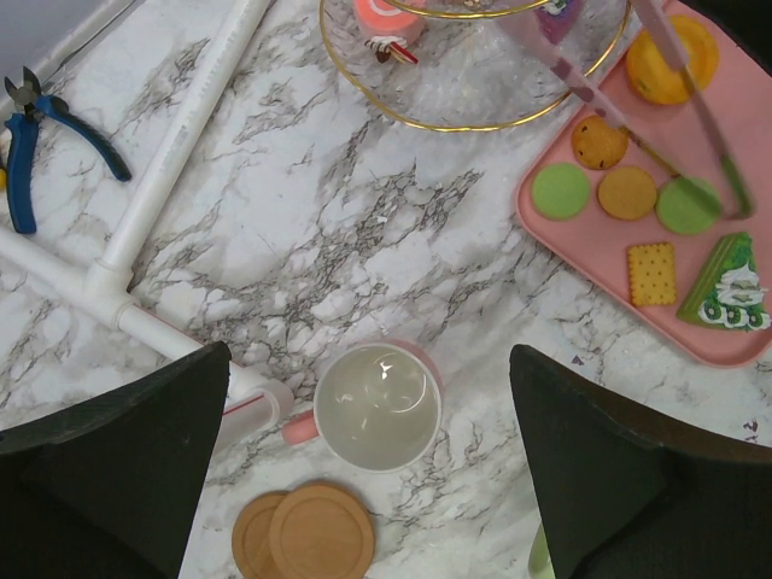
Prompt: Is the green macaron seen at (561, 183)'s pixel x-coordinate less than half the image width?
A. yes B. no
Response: B.

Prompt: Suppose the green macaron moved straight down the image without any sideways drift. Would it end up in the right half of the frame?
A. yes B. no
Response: A.

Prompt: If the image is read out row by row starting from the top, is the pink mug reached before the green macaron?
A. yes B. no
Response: B.

